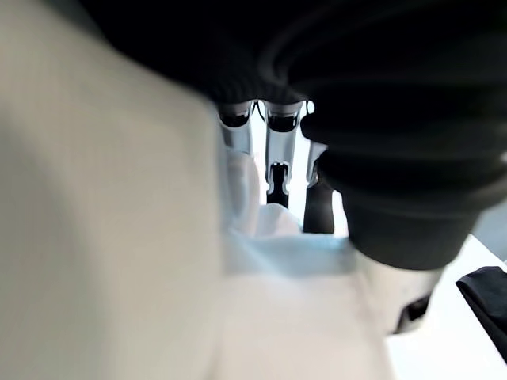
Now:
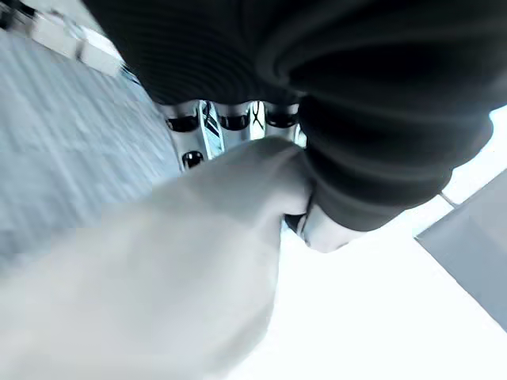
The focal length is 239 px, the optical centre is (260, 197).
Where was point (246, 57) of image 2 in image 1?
on the gripper
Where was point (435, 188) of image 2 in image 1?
on the gripper
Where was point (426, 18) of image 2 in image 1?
on the gripper
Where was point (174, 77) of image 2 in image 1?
on the gripper
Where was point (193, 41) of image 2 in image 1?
on the gripper
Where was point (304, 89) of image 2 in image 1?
on the gripper
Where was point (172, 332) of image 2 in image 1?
out of view
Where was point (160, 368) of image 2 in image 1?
out of view
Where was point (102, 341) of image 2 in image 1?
out of view
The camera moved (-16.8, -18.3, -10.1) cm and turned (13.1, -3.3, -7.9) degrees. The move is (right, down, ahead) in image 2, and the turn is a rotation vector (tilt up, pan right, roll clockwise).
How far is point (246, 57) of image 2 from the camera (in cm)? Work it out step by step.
Match in image 1: it moves with the camera, so can't triangulate
Estimated depth ≈ 6.8 cm
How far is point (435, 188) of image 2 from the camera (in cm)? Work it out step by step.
Match in image 1: it moves with the camera, so can't triangulate
Estimated depth ≈ 7.7 cm
